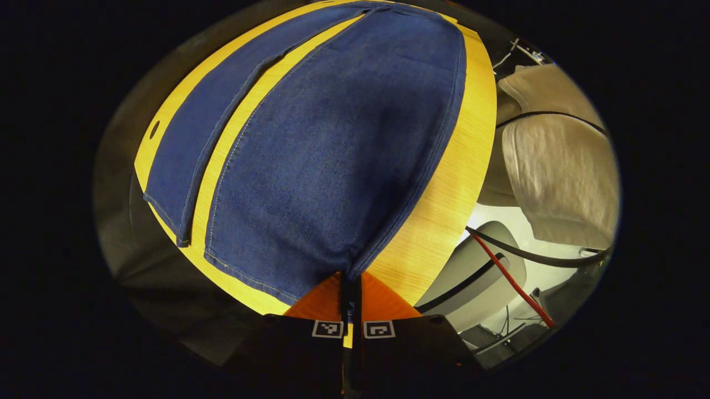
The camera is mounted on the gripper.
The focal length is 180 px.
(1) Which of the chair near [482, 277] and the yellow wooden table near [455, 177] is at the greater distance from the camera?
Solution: The chair is deeper.
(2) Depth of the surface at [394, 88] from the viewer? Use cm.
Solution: That's 12.7 cm.
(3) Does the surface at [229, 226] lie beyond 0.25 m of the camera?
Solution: no
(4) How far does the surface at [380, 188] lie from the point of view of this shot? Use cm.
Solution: Close to 13.1 cm.
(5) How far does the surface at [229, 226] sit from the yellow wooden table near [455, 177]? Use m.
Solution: The distance is about 0.212 m.
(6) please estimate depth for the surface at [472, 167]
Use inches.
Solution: The depth is 5.1 in.
